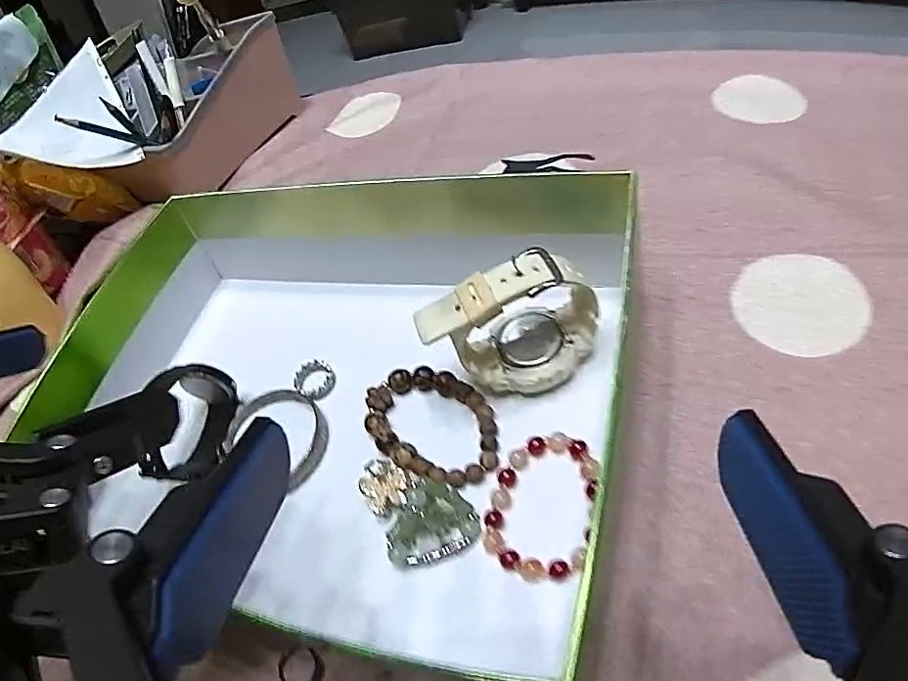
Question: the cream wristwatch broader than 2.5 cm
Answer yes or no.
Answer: Yes.

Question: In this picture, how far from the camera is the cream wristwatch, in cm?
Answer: 26.6 cm.

